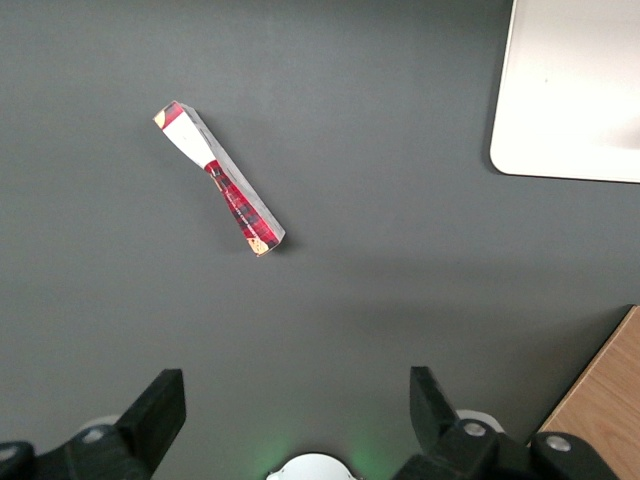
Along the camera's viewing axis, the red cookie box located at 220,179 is 21 inches out.
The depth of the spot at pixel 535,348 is 26 inches.
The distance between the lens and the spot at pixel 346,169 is 24 inches.
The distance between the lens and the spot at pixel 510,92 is 22 inches.
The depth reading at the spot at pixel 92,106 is 23 inches.
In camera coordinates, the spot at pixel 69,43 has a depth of 23 inches.
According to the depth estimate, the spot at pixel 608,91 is 22 inches from the camera.
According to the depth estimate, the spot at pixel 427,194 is 24 inches from the camera.
